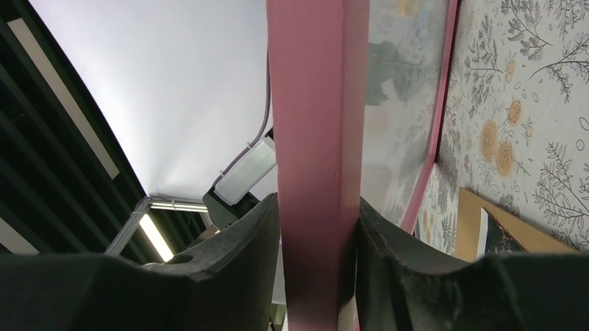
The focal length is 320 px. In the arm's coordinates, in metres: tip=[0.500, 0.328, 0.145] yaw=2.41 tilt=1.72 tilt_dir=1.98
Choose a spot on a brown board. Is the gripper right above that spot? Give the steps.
Brown board: at (535, 242)
Going straight down, the gripper lands: right of the image
Gap right in the image ≈ 0.052 m, after correcting for the viewing angle (in raw pixels, the point is left of the landing spot)
Gap up in the image ≈ 0.054 m
Image right, in the arm's axes = (cos(yaw), sin(yaw)) = (cos(2.41), sin(2.41)) = (-0.744, 0.668)
Image up, in the arm's axes = (-sin(yaw), cos(yaw)) = (-0.668, -0.744)
Move = gap right × image right + gap up × image up = 0.052 × (-0.744, 0.668) + 0.054 × (-0.668, -0.744) = (-0.075, -0.005) m
Target = tip + move = (0.500, 0.328) + (-0.075, -0.005) = (0.425, 0.323) m
Length of the move = √((-0.075)² + (-0.005)²) = 0.075 m
Lined up (within 0.02 m)? 0.075 ≥ 0.02, so no
